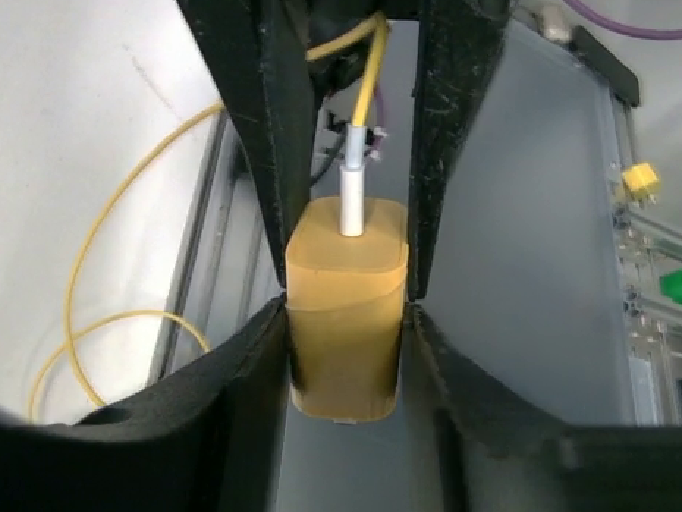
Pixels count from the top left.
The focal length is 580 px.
Question: What distance is point (404, 308) from the camera at?
Answer: Estimated at 13.7 cm.

Question: What distance is point (113, 329) from the camera at?
Answer: Estimated at 40.7 cm.

Question: What distance is point (621, 201) from the camera at?
Answer: Estimated at 75.2 cm.

Question: What distance is point (150, 382) from the camera at?
Answer: Estimated at 40.8 cm.

Question: What distance is point (18, 217) from the camera at?
Answer: Estimated at 40.3 cm.

Question: What distance is point (210, 477) from the camera at?
Answer: Estimated at 7.6 cm.

